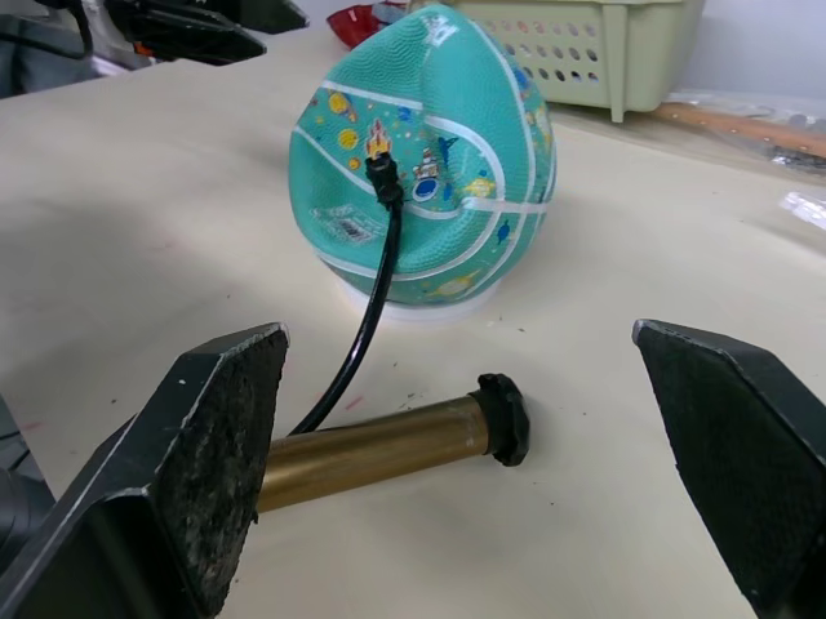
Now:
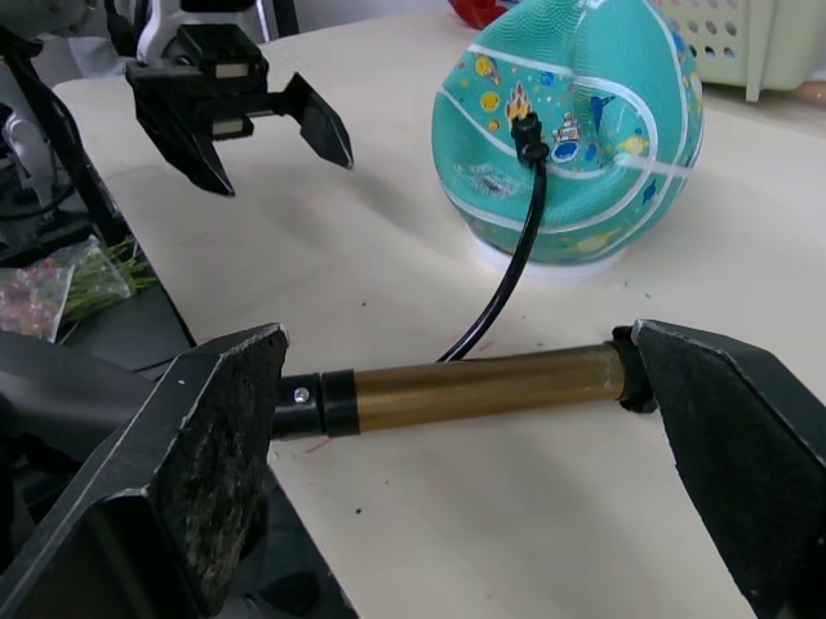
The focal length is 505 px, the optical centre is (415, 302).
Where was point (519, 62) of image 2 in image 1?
[374, 98]
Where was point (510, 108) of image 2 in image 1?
[370, 145]
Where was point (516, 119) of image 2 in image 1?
[370, 159]
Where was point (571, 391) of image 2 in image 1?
[433, 451]
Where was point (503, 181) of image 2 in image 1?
[365, 223]
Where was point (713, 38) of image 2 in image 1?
[577, 63]
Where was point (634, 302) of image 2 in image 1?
[506, 339]
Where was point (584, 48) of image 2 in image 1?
[429, 86]
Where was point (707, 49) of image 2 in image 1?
[573, 74]
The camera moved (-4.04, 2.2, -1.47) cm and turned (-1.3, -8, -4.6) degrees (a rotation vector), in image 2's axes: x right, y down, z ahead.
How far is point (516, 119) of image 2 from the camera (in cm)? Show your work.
Same point in image 1: (370, 159)
Lens distortion: small
Corrected for the turn = (370, 159) rotated by (1.3, 8, 4.6) degrees = (453, 146)
Parallax in x = 453 − 516 = -63 px
Pixels from centre = 453 − 415 = 38 px
Depth = (focal length × move right − pixels from centre × move ahead) / parallax = (505 × (-4.04) − 38 × (-1.47)) / (-63) = (-2040.2 − (-55.86)) / (-63) = -1984.34 / (-63) = 31.5 cm
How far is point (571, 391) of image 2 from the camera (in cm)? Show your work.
Same point in image 1: (433, 451)
Lens distortion: small
Corrected for the turn = (433, 451) rotated by (1.3, 8, 4.6) degrees = (492, 444)
Parallax in x = 492 − 571 = -79 px
Pixels from centre = 492 − 415 = 77 px
Depth = (focal length × move right − pixels from centre × move ahead) / parallax = (505 × (-4.04) − 77 × (-1.47)) / (-79) = (-2040.2 − (-113.19)) / (-79) = -1927.01 / (-79) = 24.4 cm
